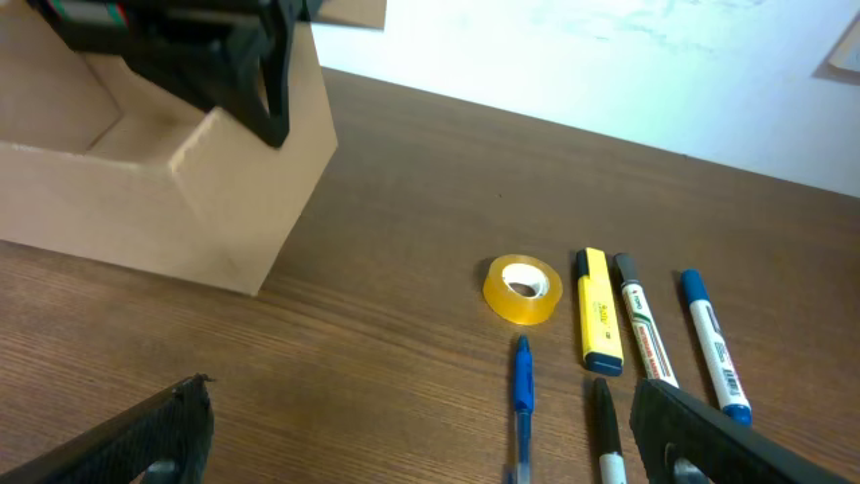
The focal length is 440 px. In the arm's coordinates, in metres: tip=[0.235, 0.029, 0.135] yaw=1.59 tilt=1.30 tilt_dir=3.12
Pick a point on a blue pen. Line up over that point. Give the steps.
Blue pen: pixel (524, 382)
Where the gripper would land: below the picture
Gap right in the picture ≈ 0.082 m
Gap up in the picture ≈ 0.096 m
Picture right, in the arm's axes = (cos(yaw), sin(yaw)) = (cos(1.59), sin(1.59)) = (-0.019, 1.000)
Picture up, in the arm's axes = (-sin(yaw), cos(yaw)) = (-1.000, -0.019)
Move = gap right × picture right + gap up × picture up = 0.082 × (-0.019, 1.000) + 0.096 × (-1.000, -0.019) = (-0.098, 0.080) m
Goal = tip + move = (0.235, 0.029) + (-0.098, 0.080) = (0.137, 0.109) m
Length of the move = √((-0.098)² + 0.080²) = 0.127 m
Lined up to begin with (within 0.02 m)? 0.127 ≥ 0.02, so no
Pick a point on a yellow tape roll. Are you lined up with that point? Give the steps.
Yellow tape roll: pixel (520, 273)
Where the gripper would land: below the picture
Gap right in the picture ≈ 0.092 m
Gap up in the picture ≈ 0.188 m
Picture right, in the arm's axes = (cos(yaw), sin(yaw)) = (cos(1.59), sin(1.59)) = (-0.019, 1.000)
Picture up, in the arm's axes = (-sin(yaw), cos(yaw)) = (-1.000, -0.019)
Move = gap right × picture right + gap up × picture up = 0.092 × (-0.019, 1.000) + 0.188 × (-1.000, -0.019) = (-0.190, 0.088) m
Goal = tip + move = (0.235, 0.029) + (-0.190, 0.088) = (0.045, 0.117) m
Length of the move = √((-0.190)² + 0.088²) = 0.209 m
Lined up (within 0.02 m)? 0.209 ≥ 0.02, so no
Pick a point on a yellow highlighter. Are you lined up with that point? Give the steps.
Yellow highlighter: pixel (601, 338)
Where the gripper would land: below the picture
Gap right in the picture ≈ 0.141 m
Gap up in the picture ≈ 0.134 m
Picture right, in the arm's axes = (cos(yaw), sin(yaw)) = (cos(1.59), sin(1.59)) = (-0.019, 1.000)
Picture up, in the arm's axes = (-sin(yaw), cos(yaw)) = (-1.000, -0.019)
Move = gap right × picture right + gap up × picture up = 0.141 × (-0.019, 1.000) + 0.134 × (-1.000, -0.019) = (-0.137, 0.138) m
Goal = tip + move = (0.235, 0.029) + (-0.137, 0.138) = (0.098, 0.167) m
Length of the move = √((-0.137)² + 0.138²) = 0.194 m
Lined up (within 0.02 m)? 0.194 ≥ 0.02, so no
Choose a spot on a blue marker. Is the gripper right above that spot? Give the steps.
Blue marker: pixel (720, 369)
Where the gripper would land: below the picture
Gap right in the picture ≈ 0.221 m
Gap up in the picture ≈ 0.119 m
Picture right, in the arm's axes = (cos(yaw), sin(yaw)) = (cos(1.59), sin(1.59)) = (-0.019, 1.000)
Picture up, in the arm's axes = (-sin(yaw), cos(yaw)) = (-1.000, -0.019)
Move = gap right × picture right + gap up × picture up = 0.221 × (-0.019, 1.000) + 0.119 × (-1.000, -0.019) = (-0.123, 0.219) m
Goal = tip + move = (0.235, 0.029) + (-0.123, 0.219) = (0.112, 0.248) m
Length of the move = √((-0.123)² + 0.219²) = 0.251 m
Lined up (within 0.02 m)? 0.251 ≥ 0.02, so no
